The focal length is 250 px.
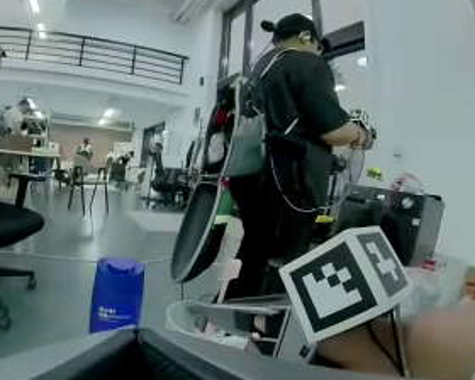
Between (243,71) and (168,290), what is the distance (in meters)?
4.48

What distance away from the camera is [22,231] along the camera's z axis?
806mm

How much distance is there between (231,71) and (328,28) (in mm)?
2402

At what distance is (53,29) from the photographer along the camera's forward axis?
461.0cm

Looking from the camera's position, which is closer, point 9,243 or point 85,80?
point 9,243

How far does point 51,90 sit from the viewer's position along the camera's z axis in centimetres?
471.8

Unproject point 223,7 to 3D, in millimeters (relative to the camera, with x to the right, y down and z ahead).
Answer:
(-41, -4093, 5347)

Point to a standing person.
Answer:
(292, 141)

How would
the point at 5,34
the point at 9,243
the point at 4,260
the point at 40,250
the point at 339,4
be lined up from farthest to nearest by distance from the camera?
the point at 5,34
the point at 339,4
the point at 40,250
the point at 4,260
the point at 9,243

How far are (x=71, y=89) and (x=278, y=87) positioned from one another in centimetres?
574.5

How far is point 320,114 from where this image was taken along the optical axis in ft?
3.09

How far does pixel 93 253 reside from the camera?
180.1cm

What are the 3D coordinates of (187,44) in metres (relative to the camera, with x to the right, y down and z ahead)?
(-1.065, -3.788, 6.243)

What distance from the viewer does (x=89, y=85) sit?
16.143 ft

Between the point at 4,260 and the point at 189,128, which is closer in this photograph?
the point at 4,260

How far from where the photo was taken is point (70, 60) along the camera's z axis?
15.674 ft

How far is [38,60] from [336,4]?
5.82m

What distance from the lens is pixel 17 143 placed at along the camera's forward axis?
1.34m
